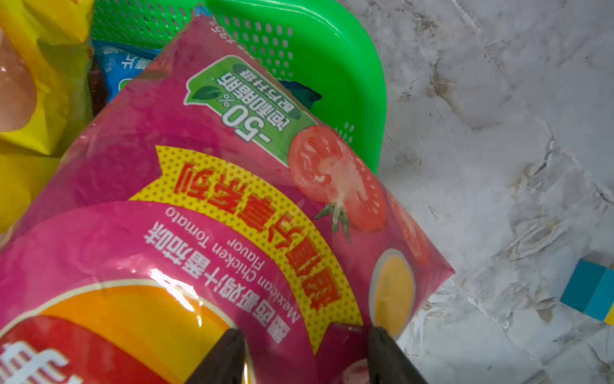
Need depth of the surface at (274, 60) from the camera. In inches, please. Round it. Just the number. 8
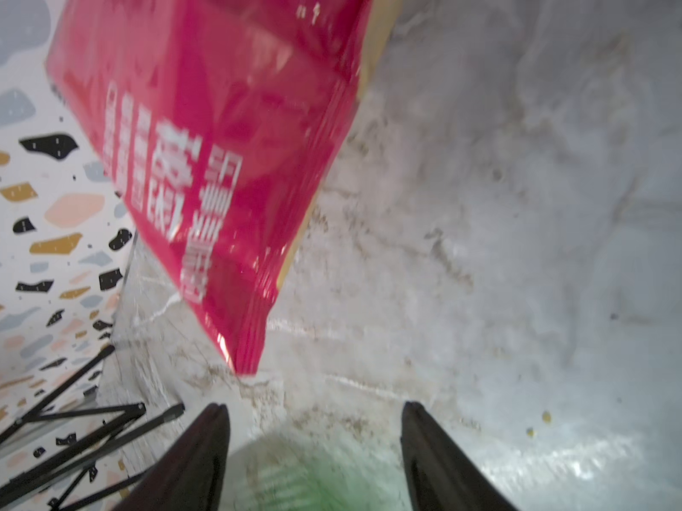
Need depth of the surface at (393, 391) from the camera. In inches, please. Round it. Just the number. 8
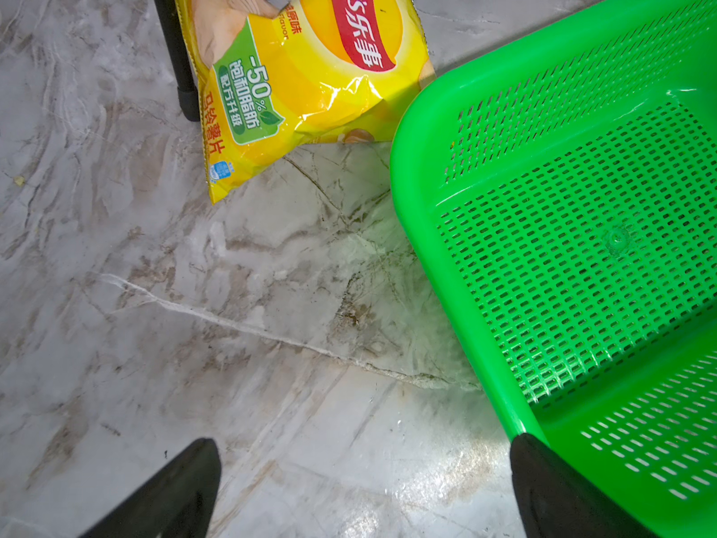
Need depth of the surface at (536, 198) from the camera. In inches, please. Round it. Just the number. 10
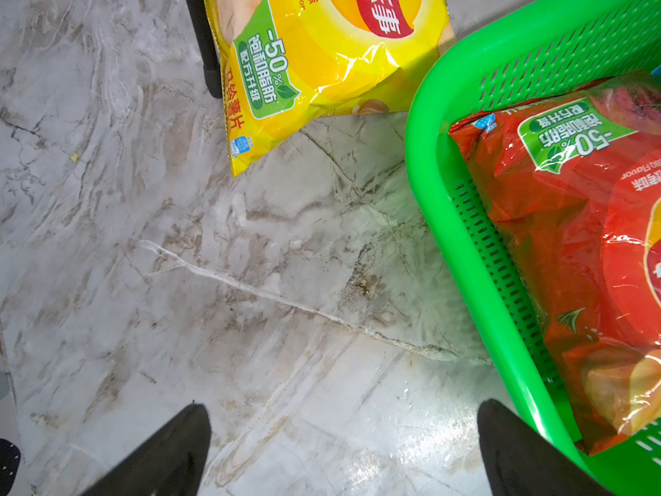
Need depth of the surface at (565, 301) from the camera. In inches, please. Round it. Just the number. 6
